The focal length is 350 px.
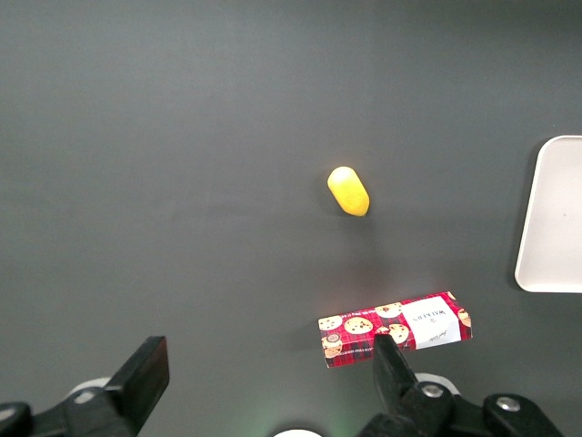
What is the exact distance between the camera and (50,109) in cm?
55.0

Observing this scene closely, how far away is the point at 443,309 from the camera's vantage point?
1.868 feet

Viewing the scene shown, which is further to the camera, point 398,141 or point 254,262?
point 254,262

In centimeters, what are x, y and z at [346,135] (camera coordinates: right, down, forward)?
(8.3, -13.9, 55.6)

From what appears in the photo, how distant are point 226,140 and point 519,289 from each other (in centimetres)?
56.4

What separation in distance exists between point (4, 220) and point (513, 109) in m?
0.814

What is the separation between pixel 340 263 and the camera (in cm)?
60.8

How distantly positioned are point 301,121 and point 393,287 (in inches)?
12.67

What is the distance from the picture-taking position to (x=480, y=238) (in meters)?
0.594

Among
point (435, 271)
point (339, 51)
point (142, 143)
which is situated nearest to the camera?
point (339, 51)

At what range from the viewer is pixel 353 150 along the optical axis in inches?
22.10

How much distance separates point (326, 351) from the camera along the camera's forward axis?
54.9cm

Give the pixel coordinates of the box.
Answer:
[395, 330]

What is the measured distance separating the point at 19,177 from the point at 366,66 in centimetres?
58.4

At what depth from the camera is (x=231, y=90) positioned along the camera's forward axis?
54.0 cm

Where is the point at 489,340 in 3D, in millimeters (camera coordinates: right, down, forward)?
(358, 215, 640)

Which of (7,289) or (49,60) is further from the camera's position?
(7,289)

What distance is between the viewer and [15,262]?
1.993 ft
